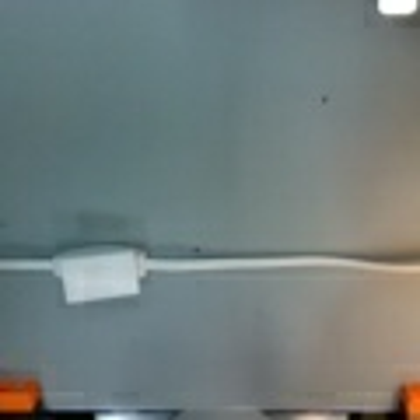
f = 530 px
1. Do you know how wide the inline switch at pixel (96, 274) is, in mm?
Something like 33 millimetres.
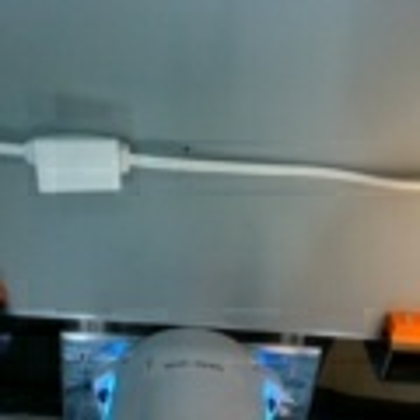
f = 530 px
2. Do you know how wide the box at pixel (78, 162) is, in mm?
Something like 30 millimetres.
